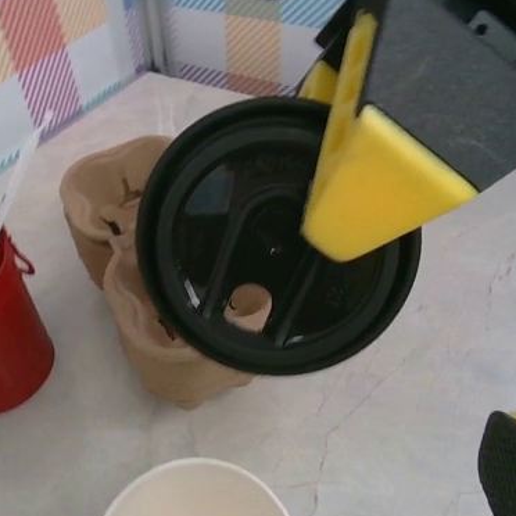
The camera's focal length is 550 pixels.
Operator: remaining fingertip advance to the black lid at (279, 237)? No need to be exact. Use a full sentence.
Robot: Depth-wise, along the approach, the black lid at (279, 237) lies in front of the fingers by 8 cm.
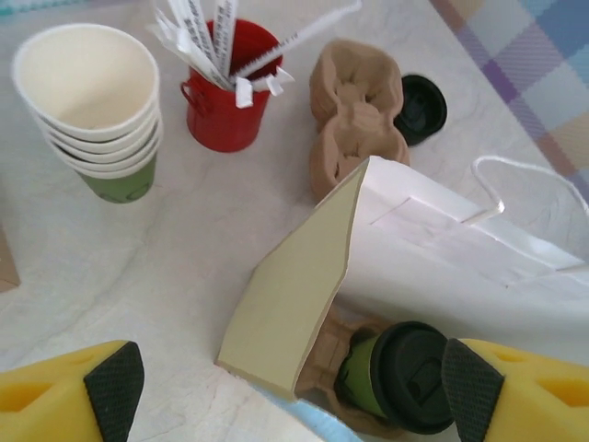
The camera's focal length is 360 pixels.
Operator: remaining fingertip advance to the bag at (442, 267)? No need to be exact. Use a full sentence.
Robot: Depth-wise, along the approach, the bag at (442, 267) lies in front of the fingers by 14 cm.
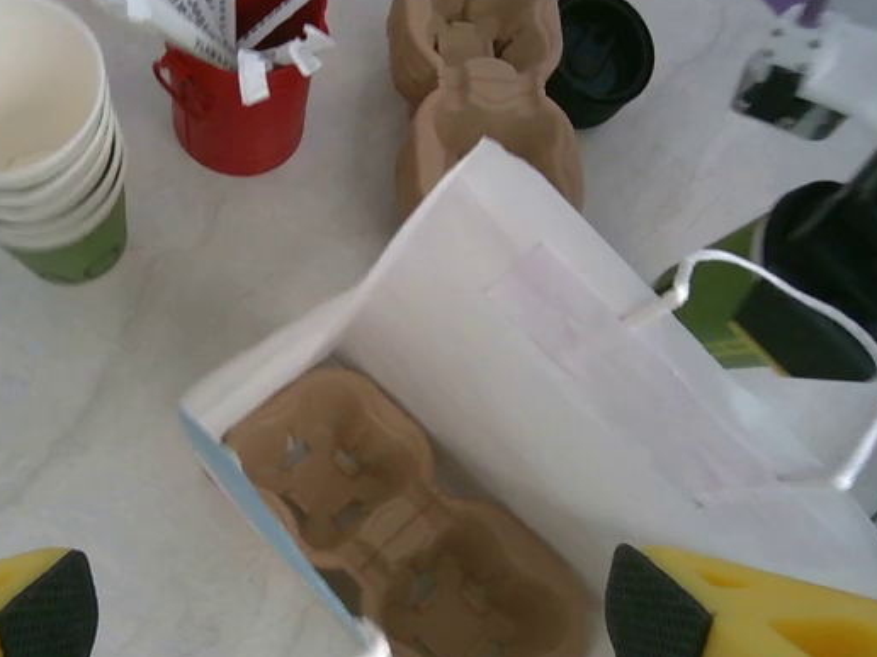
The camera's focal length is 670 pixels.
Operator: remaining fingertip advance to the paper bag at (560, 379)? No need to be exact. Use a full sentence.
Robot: Depth-wise, along the approach, the paper bag at (560, 379) lies in front of the fingers by 14 cm.
